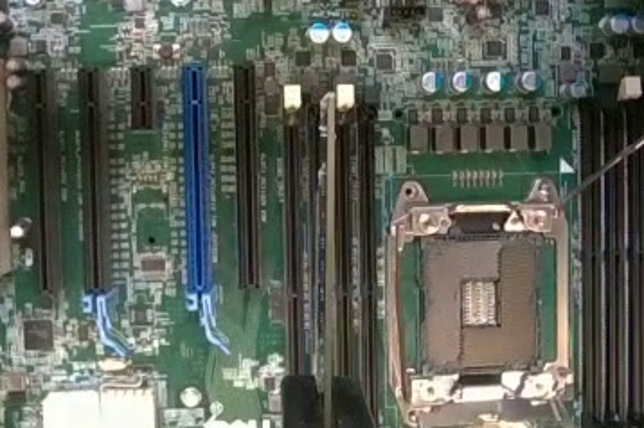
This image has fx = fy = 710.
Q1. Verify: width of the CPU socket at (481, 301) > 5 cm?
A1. yes

